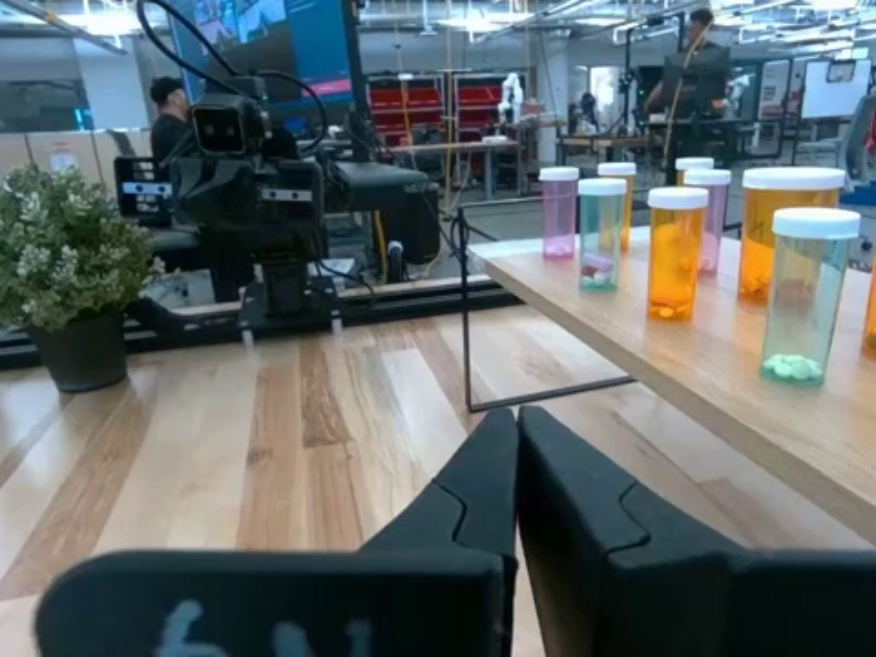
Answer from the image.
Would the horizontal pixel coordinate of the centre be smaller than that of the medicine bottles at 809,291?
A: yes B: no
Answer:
A
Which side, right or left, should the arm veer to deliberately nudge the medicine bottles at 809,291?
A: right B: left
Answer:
A
